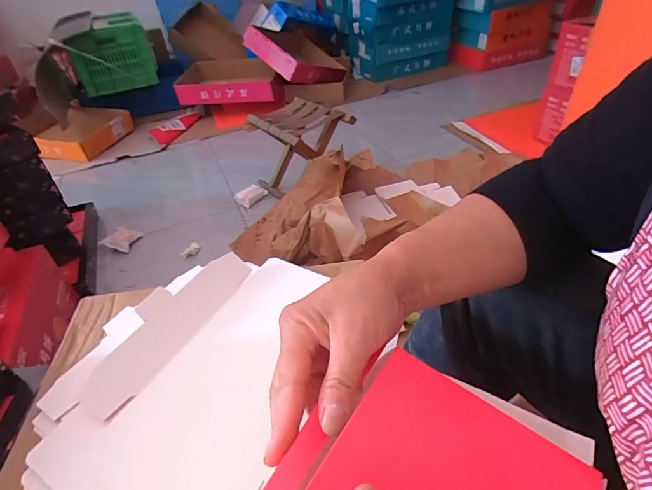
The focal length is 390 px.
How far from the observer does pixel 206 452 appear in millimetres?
278

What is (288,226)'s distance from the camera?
978 mm

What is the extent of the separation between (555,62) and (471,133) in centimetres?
40.1

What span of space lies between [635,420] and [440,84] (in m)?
2.156

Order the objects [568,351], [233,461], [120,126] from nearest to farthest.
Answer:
[233,461] → [568,351] → [120,126]

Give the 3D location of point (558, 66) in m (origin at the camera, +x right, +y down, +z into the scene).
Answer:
(0.773, -0.592, 1.294)

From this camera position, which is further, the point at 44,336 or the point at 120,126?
the point at 120,126

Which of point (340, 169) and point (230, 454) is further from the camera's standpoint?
point (340, 169)

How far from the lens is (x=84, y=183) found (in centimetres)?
154.4

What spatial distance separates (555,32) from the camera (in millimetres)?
2174

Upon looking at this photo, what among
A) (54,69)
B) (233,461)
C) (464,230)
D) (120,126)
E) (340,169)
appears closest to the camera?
(233,461)

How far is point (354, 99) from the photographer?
2011mm

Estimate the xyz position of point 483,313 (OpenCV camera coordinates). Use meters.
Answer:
(0.156, 0.067, 0.384)

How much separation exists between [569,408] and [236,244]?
2.993 feet

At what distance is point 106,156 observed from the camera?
167.6 cm

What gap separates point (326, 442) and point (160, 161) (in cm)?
158.7

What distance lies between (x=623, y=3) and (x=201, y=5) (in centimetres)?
193.5

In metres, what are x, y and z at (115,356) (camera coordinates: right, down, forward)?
(-0.176, 0.093, 0.327)

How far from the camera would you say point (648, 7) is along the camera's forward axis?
3.073 ft

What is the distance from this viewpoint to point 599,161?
26.6 centimetres

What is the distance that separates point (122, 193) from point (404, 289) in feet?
4.877

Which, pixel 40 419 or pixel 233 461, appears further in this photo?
pixel 40 419

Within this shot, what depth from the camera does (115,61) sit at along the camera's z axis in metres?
1.755
